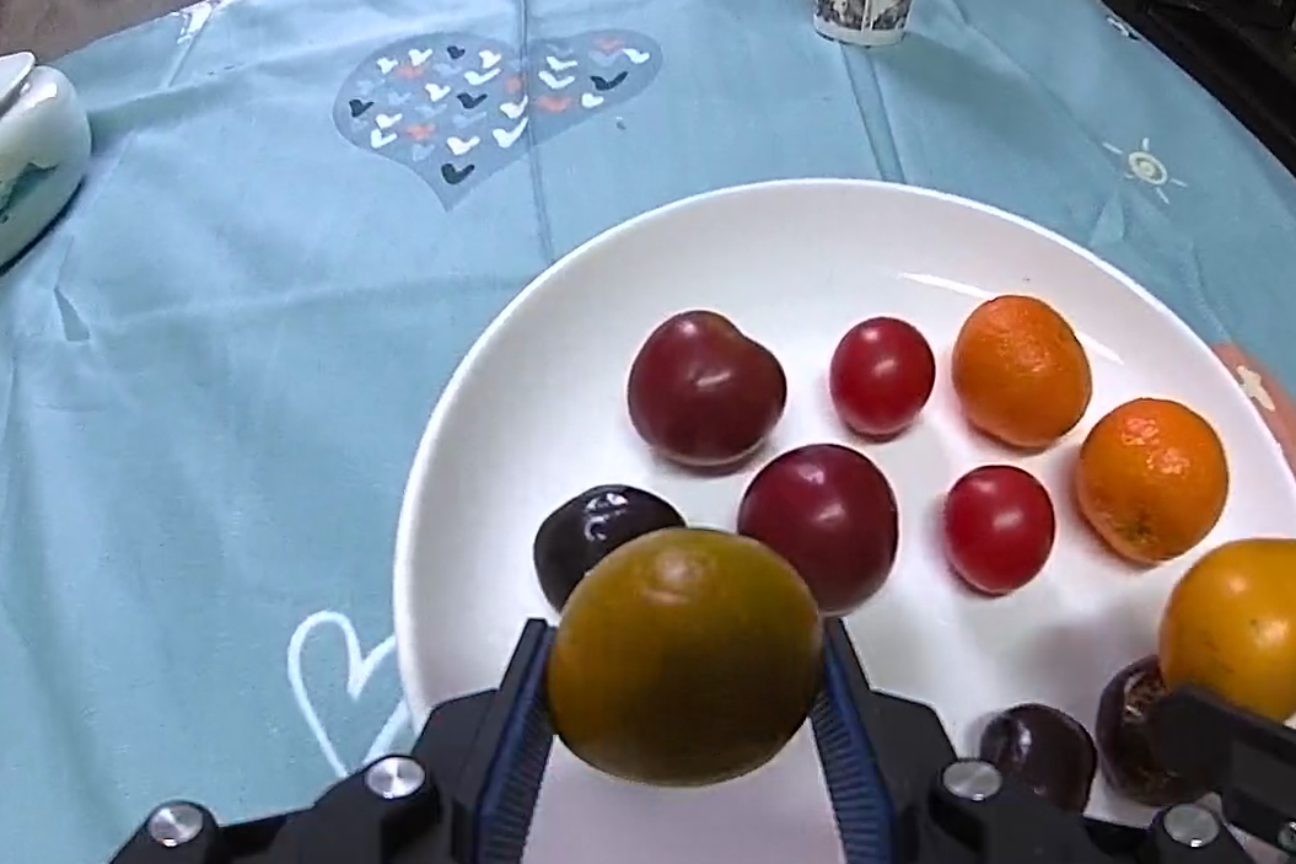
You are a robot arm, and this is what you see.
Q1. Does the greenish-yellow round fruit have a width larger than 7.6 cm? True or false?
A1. false

